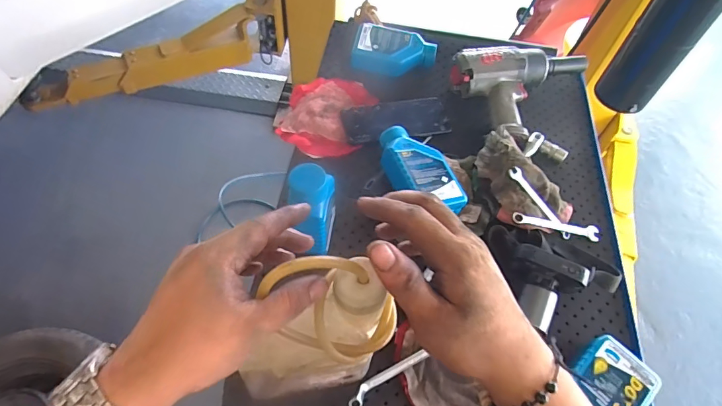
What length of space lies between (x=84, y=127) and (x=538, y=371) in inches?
70.98

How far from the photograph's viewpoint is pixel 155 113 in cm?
177.2

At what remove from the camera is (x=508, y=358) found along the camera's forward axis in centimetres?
26.1

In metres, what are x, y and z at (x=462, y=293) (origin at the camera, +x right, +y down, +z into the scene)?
(0.061, 0.054, 0.256)

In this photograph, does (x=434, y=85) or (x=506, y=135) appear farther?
(x=434, y=85)

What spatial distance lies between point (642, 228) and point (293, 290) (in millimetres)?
1938

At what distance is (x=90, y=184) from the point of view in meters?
1.71

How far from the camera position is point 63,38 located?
118.2 centimetres

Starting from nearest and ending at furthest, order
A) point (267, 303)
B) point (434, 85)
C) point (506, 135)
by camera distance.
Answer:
point (267, 303), point (506, 135), point (434, 85)

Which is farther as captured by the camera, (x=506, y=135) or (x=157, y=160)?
(x=157, y=160)

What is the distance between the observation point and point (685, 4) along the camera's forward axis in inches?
44.66

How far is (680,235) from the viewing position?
171.5 centimetres

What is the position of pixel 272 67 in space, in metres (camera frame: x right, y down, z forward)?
(-0.454, -0.698, 2.186)

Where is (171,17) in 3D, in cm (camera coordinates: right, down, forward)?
(-97.8, -95.8, 219.6)

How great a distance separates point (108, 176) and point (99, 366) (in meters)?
1.76

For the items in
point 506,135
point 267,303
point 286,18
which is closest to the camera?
point 267,303

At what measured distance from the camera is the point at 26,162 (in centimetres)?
150.4

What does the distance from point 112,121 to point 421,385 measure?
1.67 metres

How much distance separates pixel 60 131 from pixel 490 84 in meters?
1.54

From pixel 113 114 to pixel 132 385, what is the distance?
1.71 metres

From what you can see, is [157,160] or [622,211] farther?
[157,160]

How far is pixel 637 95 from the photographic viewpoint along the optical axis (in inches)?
53.63

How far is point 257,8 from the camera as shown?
4.771ft
